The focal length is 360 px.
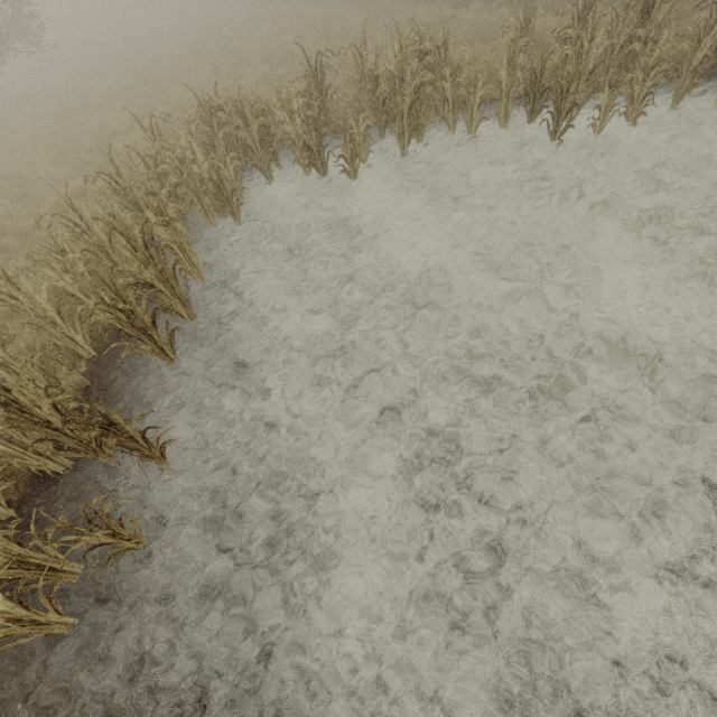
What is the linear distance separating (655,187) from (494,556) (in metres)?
6.85

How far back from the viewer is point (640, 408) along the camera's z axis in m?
4.08

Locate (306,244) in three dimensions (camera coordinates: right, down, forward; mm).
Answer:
(-1034, -2256, 7113)

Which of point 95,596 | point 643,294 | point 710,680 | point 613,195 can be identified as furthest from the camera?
point 613,195

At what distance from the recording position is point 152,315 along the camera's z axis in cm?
502

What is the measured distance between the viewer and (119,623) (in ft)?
11.7

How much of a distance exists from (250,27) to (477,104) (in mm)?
20013

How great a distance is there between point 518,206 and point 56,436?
25.6 feet

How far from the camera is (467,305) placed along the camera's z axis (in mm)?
5465

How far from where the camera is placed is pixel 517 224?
21.0ft

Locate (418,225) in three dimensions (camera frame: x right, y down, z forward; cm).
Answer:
(115, -254, 687)

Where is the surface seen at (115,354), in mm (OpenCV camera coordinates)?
(-4054, -66, 5992)

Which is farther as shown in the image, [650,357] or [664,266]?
[664,266]

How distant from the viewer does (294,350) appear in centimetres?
544

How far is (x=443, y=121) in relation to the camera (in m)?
9.05

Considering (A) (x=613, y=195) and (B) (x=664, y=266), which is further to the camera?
(A) (x=613, y=195)

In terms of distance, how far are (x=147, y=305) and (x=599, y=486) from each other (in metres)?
7.46

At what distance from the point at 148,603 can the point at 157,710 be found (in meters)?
0.87

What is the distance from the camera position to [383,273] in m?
6.21

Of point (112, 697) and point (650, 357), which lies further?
point (650, 357)

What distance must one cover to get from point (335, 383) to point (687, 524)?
3.92 m

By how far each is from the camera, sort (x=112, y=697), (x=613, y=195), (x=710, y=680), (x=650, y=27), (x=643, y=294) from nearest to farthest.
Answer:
(x=710, y=680)
(x=112, y=697)
(x=643, y=294)
(x=613, y=195)
(x=650, y=27)

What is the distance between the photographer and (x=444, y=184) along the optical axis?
7.55 metres
